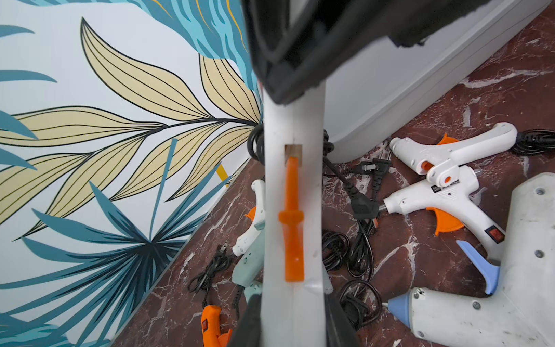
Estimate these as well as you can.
Looking through the camera, pixel (429, 184) is about 0.274 m away.
In camera coordinates, pixel (203, 276) has a depth of 0.426 m.
The camera sees pixel (498, 235) at a depth of 0.216 m.
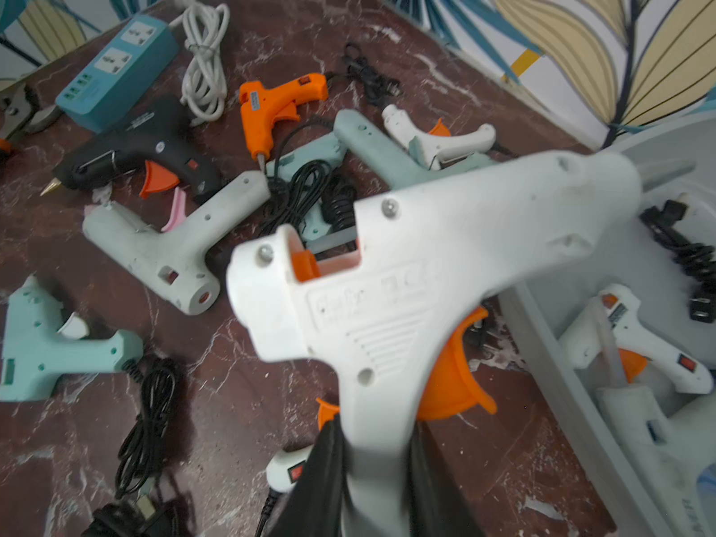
Looking through the camera, the white glue gun seen at (416, 260) is about 0.073 m away.
In camera coordinates, pixel (224, 472) has a depth of 0.270 m.
The camera sees pixel (28, 342) at a depth of 0.285 m.
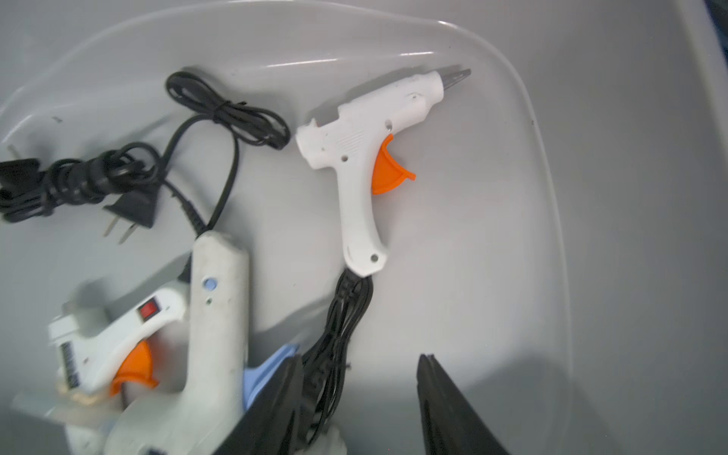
Looking through the camera, the plug seen at (129, 209) is about 0.187 m away.
In camera coordinates, pixel (423, 160) has a depth of 0.185 m.
The camera sees the hot melt glue gun seen at (362, 157) at a depth of 0.168 m.
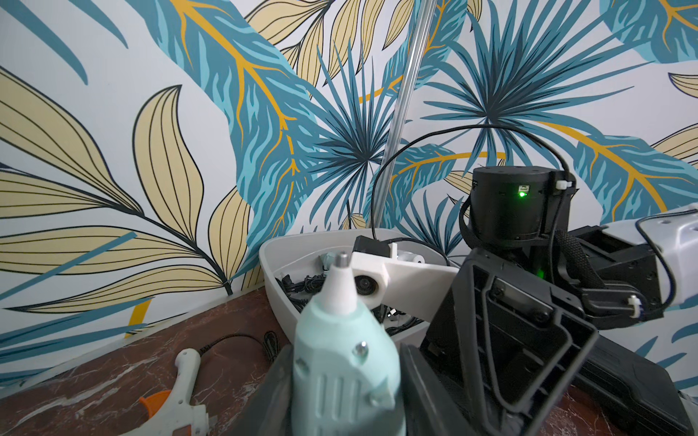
Looking through the camera, pixel (543, 160) is about 0.612 m away.
In camera coordinates, the white glue gun seen at (181, 392) has a depth of 0.289 m.
The camera sees the storage box seen at (271, 277) at a depth of 0.414 m.
